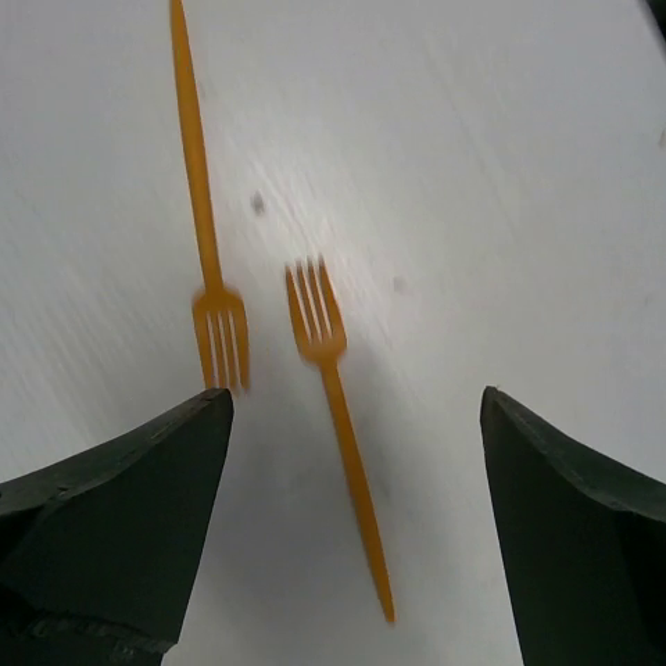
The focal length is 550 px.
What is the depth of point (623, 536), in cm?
6.4
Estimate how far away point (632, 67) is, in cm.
26.4
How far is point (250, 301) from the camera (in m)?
0.243
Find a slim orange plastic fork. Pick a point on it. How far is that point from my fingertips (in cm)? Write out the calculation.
Where the fingertips would meet: pixel (354, 401), depth ~ 14.9 cm
Slim orange plastic fork: pixel (317, 325), depth ~ 24.8 cm
Forward = object depth - fingertip depth = 24.8 - 14.9 = 9.9 cm
Right of the fingertips ~ -2.1 cm
Down from the fingertips ~ -2.4 cm
Distance = sqrt(forward**2 + right**2 + down**2) = sqrt(9.9**2 + (-2.1)**2 + (-2.4)**2) = 10.4 cm
